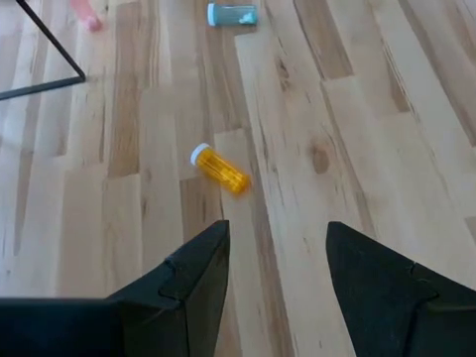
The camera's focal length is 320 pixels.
Could you tell me how far to the left or right the bottle at pixel <207, 160> is from the fingers in cm? No need to be exact.
Answer: Left 6 cm
I need the approach-axis distance from the fingertips to the bottle at pixel <207, 160>. Report lengths in cm. No need to be exact.
Answer: 22 cm
